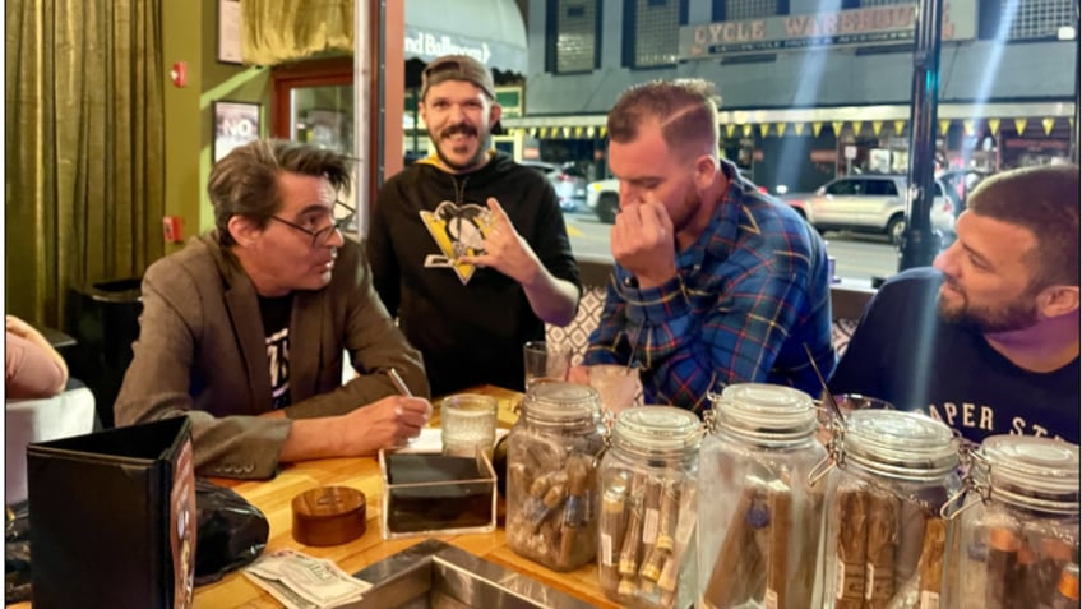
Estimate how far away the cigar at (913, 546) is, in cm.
75.3
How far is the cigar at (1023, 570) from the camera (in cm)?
69.3
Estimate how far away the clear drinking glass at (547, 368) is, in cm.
148.7
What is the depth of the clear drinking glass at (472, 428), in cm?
130.6
